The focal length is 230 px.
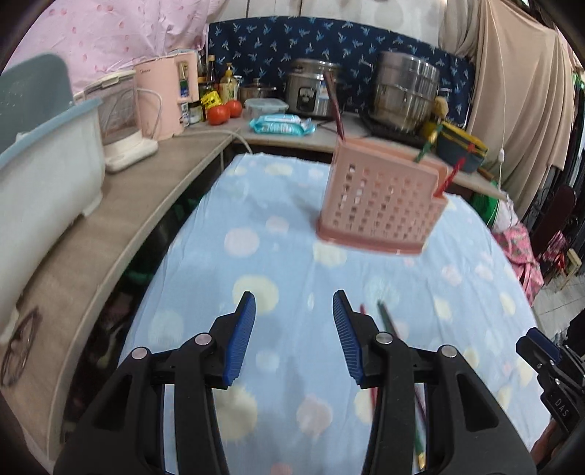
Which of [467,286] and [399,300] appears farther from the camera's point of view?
[467,286]

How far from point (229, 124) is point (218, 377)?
808 mm

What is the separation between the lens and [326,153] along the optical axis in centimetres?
61.5

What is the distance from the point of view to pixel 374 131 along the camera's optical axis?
74.7 cm

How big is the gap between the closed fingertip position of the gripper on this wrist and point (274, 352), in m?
0.11

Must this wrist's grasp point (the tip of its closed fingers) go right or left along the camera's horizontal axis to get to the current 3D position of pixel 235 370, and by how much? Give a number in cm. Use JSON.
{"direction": "left", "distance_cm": 2.2}

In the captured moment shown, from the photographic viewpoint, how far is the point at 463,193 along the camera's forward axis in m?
0.72

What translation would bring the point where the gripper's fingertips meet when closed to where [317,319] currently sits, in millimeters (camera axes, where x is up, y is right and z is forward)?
(-57, 27, 107)

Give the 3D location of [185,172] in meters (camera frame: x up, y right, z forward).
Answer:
(0.117, -0.195, 0.365)

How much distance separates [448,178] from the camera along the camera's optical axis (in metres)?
0.29

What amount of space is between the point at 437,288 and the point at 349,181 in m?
0.21

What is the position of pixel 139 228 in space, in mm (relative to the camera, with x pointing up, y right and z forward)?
(11, -204, 247)

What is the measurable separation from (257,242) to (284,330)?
0.428ft

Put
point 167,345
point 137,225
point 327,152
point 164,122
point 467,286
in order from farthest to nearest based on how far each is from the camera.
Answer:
point 327,152
point 164,122
point 467,286
point 137,225
point 167,345

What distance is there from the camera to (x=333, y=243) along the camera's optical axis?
0.32 meters

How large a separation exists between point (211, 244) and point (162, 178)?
175 mm

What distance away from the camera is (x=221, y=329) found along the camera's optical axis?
0.09m

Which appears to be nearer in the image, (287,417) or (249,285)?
(287,417)

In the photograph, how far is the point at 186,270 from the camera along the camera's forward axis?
262 millimetres

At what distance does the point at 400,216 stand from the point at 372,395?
0.757 feet

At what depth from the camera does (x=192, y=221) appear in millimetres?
328

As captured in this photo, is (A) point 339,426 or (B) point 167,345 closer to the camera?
(A) point 339,426

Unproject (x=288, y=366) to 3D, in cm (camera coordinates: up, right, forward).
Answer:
(-12.7, -0.5, 19.5)

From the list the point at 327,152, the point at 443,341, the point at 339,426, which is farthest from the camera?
the point at 327,152

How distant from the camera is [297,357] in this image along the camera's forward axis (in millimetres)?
203

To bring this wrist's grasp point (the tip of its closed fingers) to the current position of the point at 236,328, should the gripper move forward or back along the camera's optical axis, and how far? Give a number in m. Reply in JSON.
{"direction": "back", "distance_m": 0.045}

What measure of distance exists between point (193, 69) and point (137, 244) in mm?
491
